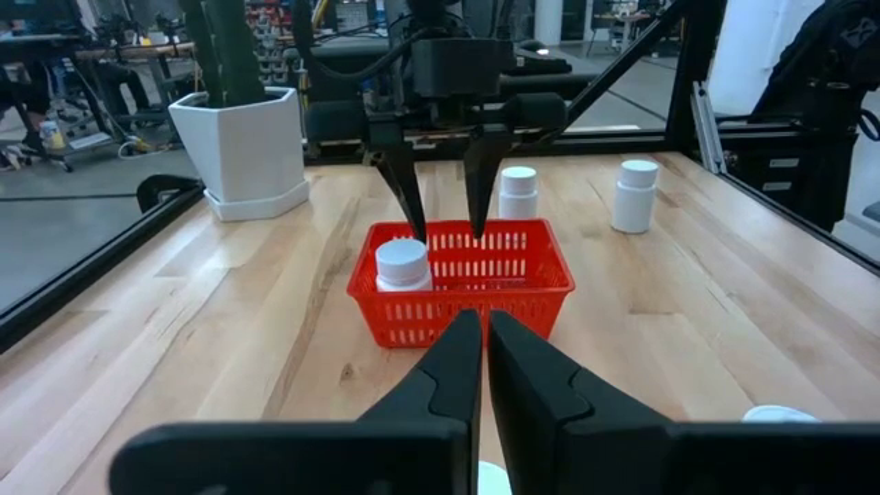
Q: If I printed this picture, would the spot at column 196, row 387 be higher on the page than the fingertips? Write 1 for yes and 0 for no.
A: 0
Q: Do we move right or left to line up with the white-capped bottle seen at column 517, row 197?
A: Right
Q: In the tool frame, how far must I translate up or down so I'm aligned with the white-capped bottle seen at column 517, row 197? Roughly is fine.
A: Down by 0.05 m
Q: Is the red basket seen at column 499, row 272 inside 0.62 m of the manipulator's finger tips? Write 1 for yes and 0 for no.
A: 1
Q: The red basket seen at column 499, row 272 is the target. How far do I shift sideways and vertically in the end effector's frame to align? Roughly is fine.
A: Right by 0.04 m and down by 0.10 m
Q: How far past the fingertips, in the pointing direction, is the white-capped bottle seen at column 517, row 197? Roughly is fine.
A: Approximately 0.35 m
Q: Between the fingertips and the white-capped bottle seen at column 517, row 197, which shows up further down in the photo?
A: The fingertips
